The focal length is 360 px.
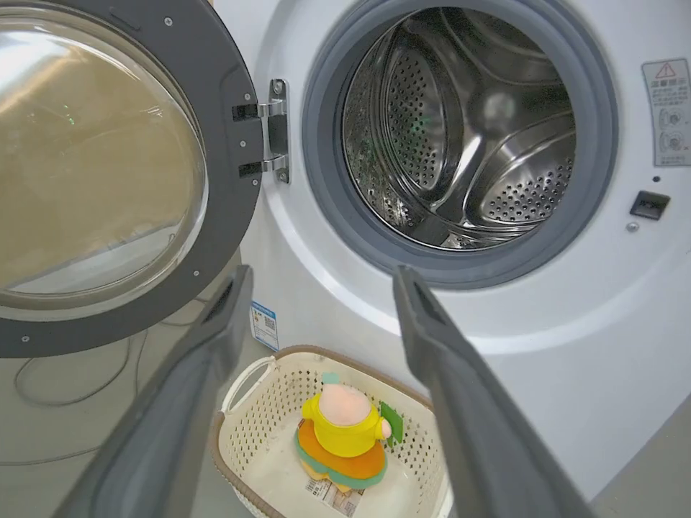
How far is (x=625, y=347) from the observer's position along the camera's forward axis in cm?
35.8

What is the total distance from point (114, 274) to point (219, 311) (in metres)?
0.377

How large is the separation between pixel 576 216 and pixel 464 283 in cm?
14.1

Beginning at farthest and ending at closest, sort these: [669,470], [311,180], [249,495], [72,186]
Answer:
[669,470] > [311,180] > [249,495] > [72,186]

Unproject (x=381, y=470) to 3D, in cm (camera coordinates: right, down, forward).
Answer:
(5.5, 32.4, 54.4)

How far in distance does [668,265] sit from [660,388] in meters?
0.131

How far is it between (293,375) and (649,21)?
23.66 inches

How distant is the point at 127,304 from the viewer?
0.436m

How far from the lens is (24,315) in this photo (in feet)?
1.118

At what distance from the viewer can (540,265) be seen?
0.390 m

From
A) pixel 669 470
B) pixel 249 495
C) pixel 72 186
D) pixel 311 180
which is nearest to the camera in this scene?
pixel 72 186

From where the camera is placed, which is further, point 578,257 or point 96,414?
point 96,414

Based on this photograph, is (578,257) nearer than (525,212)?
Yes

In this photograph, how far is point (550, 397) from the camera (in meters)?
0.427

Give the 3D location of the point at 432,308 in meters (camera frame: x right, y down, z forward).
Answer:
(0.022, 0.013, 0.093)

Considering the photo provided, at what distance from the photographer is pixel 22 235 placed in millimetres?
322

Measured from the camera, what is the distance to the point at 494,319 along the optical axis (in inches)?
17.41

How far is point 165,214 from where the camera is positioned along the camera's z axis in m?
0.400

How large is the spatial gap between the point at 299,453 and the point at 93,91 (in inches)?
21.92

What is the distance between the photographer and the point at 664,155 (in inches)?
11.55

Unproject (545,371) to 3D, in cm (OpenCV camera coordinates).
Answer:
(22.6, 12.8, 41.5)

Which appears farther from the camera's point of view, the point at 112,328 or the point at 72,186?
the point at 112,328

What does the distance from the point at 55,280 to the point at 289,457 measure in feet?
1.458
